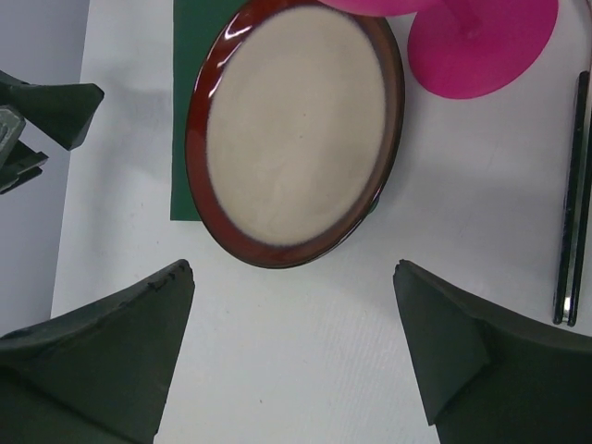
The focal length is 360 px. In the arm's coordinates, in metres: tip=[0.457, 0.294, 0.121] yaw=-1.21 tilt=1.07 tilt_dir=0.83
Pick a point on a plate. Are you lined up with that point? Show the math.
Plate: pixel (294, 117)
Where the gripper would land if it went straight down: (395, 255)
Gap right in the picture ≈ -0.068 m
Gap up in the picture ≈ 0.096 m
Picture right, in the arm's axes = (cos(yaw), sin(yaw)) = (cos(-1.21), sin(-1.21)) = (0.353, -0.936)
Picture up, in the arm's axes = (-sin(yaw), cos(yaw)) = (0.936, 0.353)
Move = gap right × picture right + gap up × picture up = -0.068 × (0.353, -0.936) + 0.096 × (0.936, 0.353) = (0.066, 0.098) m
New position = tip + move = (0.457, 0.294) + (0.066, 0.098) = (0.523, 0.392) m
Distance to move = √(0.066² + 0.098²) = 0.118 m
Lined up (within 0.02 m)? 0.118 ≥ 0.02, so no
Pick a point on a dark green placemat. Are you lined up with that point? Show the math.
Dark green placemat: pixel (200, 18)
Where the gripper would land if it went straight down: (395, 255)
Gap right in the picture ≈ -0.191 m
Gap up in the picture ≈ 0.217 m
Picture right, in the arm's axes = (cos(yaw), sin(yaw)) = (cos(-1.21), sin(-1.21)) = (0.353, -0.936)
Picture up, in the arm's axes = (-sin(yaw), cos(yaw)) = (0.936, 0.353)
Move = gap right × picture right + gap up × picture up = -0.191 × (0.353, -0.936) + 0.217 × (0.936, 0.353) = (0.136, 0.255) m
New position = tip + move = (0.457, 0.294) + (0.136, 0.255) = (0.593, 0.549) m
Distance to move = √(0.136² + 0.255²) = 0.289 m
Lined up (within 0.02 m)? 0.289 ≥ 0.02, so no
